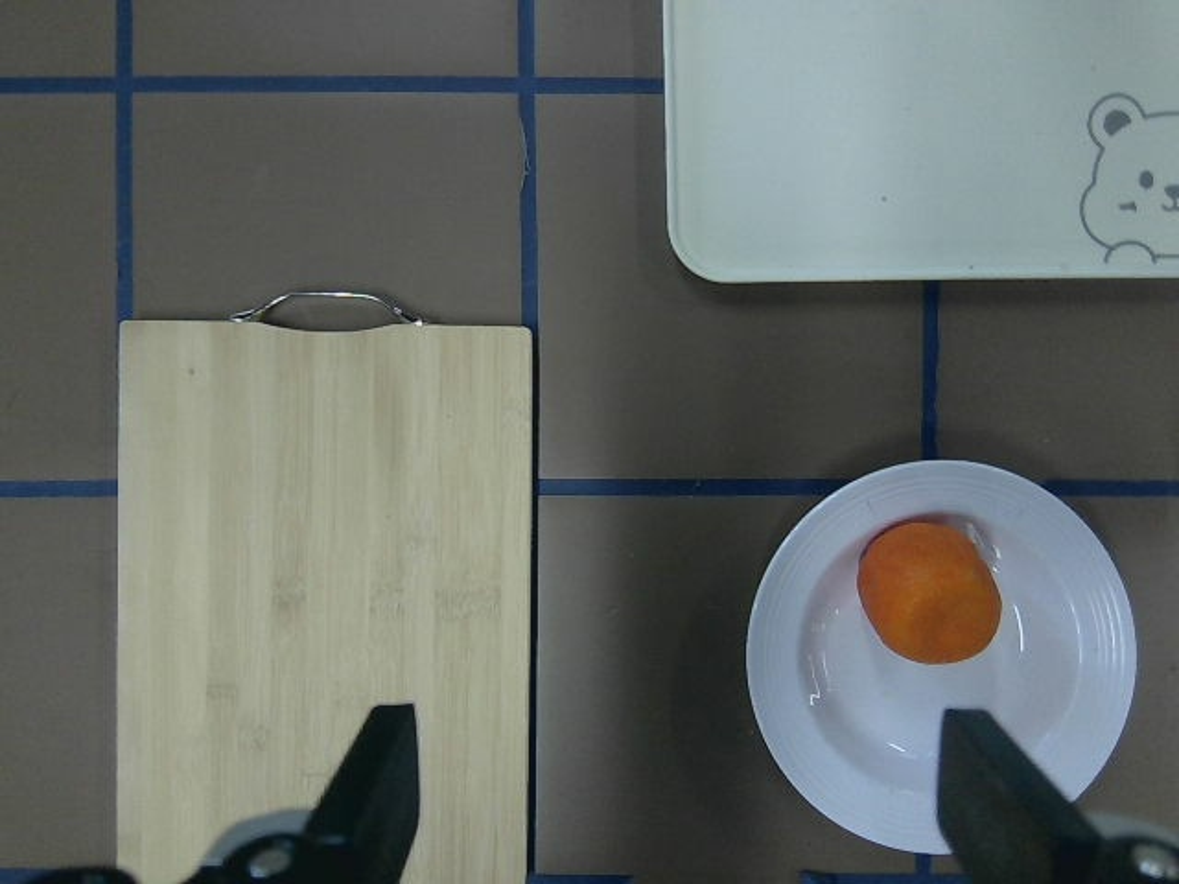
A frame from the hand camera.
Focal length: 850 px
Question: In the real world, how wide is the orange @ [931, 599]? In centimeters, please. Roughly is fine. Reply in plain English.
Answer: To grasp the orange @ [931, 599], the gripper must open about 7 cm.

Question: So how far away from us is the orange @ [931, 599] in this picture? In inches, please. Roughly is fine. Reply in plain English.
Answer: The range from the camera to the orange @ [931, 599] is 17 in.

